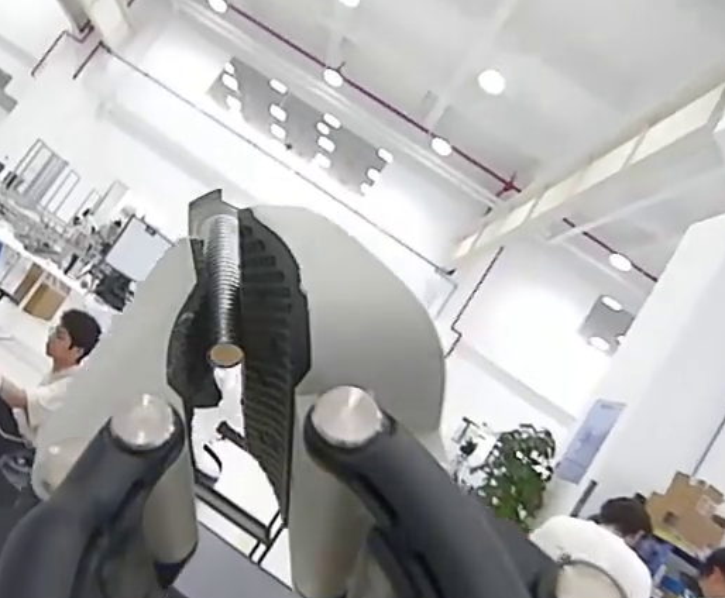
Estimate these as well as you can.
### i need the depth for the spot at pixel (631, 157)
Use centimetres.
587 cm.

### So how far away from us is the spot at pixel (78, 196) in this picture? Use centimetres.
706 cm.

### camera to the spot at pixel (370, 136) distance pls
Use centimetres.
811 cm.

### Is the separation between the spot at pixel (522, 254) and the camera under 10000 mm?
Yes.

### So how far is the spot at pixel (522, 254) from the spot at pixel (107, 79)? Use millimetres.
5267 mm.

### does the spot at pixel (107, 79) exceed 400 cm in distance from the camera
Yes.

